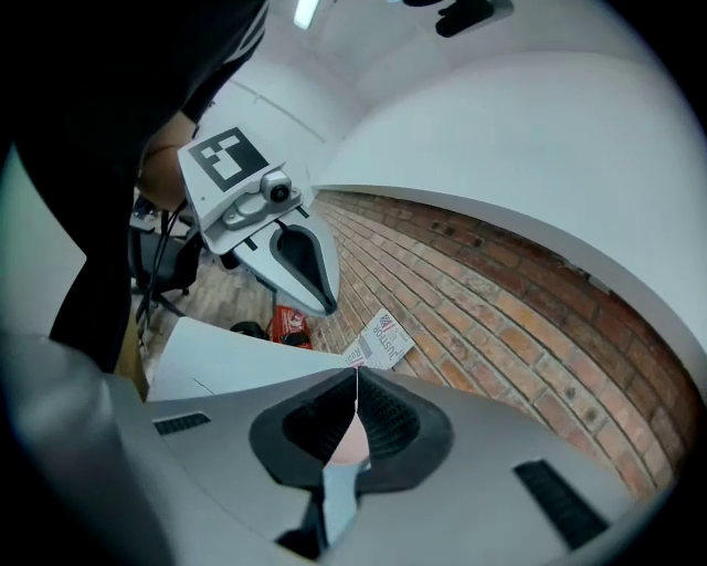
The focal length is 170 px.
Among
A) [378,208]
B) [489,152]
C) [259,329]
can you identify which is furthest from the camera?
[378,208]

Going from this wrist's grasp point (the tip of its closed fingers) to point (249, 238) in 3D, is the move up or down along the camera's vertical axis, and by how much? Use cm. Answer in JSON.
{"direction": "up", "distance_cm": 9.4}

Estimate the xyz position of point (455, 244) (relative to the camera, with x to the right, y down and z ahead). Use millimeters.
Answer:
(356, -139, 547)

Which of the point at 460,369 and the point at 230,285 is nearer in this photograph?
the point at 460,369

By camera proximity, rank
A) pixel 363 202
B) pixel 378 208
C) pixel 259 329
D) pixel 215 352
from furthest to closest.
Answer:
pixel 363 202 → pixel 378 208 → pixel 259 329 → pixel 215 352

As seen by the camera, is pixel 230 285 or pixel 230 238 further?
pixel 230 285

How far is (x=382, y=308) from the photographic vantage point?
2.047 feet

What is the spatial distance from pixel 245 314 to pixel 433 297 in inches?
67.85

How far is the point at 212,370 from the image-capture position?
0.960 feet

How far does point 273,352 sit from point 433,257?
0.645m

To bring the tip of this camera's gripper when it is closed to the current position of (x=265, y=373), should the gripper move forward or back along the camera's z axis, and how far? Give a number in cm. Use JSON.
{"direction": "forward", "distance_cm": 28.2}

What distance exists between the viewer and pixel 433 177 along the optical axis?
21.35 inches

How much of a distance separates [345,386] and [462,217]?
2.288ft

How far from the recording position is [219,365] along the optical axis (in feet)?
1.035

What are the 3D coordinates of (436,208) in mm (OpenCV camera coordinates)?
(353, -332, 666)

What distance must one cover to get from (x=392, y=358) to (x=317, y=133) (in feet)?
10.898

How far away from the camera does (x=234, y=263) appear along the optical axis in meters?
0.147

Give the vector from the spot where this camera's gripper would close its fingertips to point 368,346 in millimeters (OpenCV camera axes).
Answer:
(50, 183, 498)

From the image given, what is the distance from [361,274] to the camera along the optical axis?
0.881m

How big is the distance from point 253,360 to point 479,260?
0.737 meters

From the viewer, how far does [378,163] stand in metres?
0.940

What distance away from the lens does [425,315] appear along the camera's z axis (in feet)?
1.771

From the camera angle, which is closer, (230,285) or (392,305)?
(392,305)

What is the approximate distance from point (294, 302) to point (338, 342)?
714 millimetres

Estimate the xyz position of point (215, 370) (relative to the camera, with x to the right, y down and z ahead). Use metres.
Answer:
(-0.330, 0.205, 0.298)

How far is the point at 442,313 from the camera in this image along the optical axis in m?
0.501

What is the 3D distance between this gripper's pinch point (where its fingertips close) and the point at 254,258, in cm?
11.5
